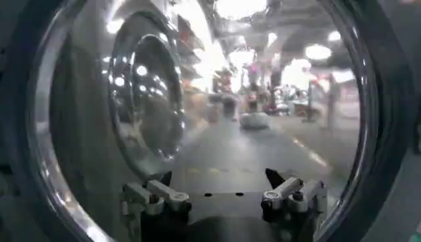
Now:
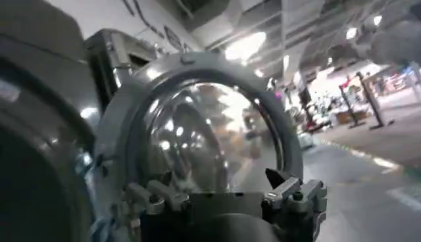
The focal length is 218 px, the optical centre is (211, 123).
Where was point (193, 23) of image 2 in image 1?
out of view
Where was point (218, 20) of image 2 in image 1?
out of view
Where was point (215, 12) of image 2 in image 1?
out of view
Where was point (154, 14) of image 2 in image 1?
out of view
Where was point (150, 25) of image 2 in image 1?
out of view
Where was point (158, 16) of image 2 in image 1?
out of view
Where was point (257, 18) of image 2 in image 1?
out of view
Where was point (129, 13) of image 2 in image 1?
out of view
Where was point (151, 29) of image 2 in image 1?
out of view
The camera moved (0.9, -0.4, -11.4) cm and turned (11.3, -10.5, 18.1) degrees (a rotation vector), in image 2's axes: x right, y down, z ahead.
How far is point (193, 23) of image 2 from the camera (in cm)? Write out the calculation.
In image 1: out of view, so can't triangulate
Depth by eye ≈ 506.7 cm
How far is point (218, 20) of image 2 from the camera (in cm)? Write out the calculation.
In image 1: out of view, so can't triangulate
Depth by eye ≈ 498.9 cm
